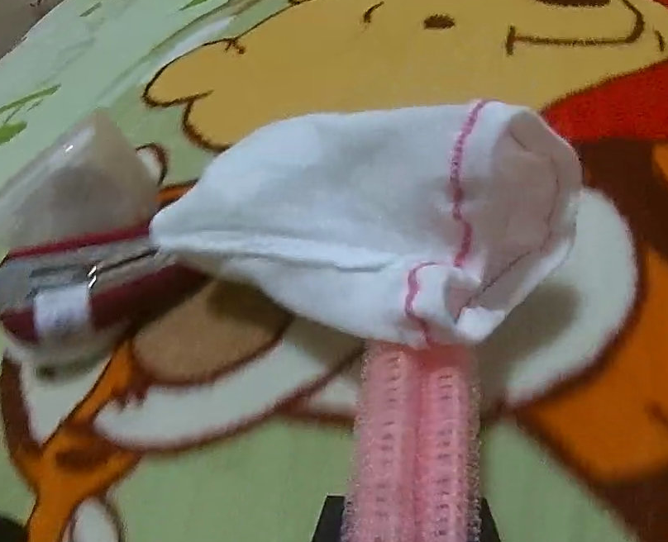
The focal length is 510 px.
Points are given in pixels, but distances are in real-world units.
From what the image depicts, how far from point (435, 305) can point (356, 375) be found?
5.6 centimetres

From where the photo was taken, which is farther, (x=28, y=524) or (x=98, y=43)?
(x=98, y=43)

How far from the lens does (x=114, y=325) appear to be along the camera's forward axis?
197 millimetres

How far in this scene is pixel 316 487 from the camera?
138 mm

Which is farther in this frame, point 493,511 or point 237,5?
point 237,5

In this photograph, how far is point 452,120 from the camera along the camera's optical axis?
0.343 feet

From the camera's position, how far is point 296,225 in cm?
12.7

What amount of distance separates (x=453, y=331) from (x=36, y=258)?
17.6cm

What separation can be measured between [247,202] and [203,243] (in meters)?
0.021

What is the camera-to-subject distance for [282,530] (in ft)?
0.436

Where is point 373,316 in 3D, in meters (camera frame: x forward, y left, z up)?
(0.116, -0.009, -0.010)

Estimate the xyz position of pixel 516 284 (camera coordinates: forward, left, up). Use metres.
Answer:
(0.117, -0.044, -0.002)

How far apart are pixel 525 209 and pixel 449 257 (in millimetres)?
22

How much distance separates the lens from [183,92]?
0.321 m

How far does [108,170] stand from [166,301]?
0.239 feet

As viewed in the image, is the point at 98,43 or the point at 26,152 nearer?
the point at 26,152

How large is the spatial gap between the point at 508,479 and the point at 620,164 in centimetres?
12.8

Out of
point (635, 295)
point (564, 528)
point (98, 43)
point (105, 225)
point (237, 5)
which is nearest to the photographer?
point (564, 528)

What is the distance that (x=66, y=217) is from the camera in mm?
223

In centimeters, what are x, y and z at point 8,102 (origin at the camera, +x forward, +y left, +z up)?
(49.9, 39.1, 22.1)

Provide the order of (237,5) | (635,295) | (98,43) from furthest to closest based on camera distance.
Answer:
(98,43) → (237,5) → (635,295)

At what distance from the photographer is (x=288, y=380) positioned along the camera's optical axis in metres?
0.163

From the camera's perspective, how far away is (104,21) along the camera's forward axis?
0.564 meters
